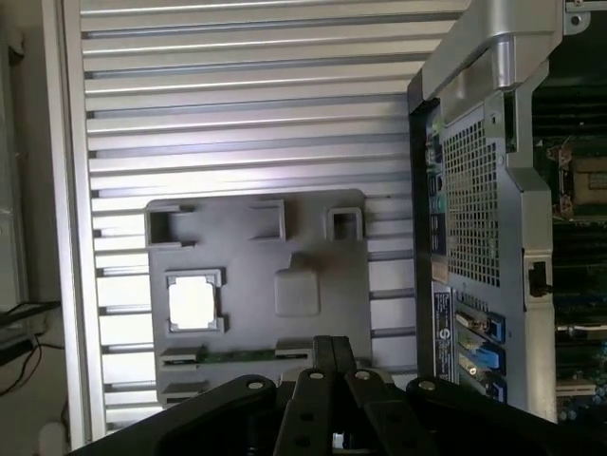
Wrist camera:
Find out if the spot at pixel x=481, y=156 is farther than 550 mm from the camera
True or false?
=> false
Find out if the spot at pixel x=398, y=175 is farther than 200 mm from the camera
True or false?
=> true
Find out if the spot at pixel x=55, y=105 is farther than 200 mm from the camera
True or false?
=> true
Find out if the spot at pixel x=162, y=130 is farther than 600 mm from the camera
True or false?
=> false
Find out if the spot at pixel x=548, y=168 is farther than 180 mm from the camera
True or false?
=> true
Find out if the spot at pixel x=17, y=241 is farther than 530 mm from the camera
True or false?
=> true
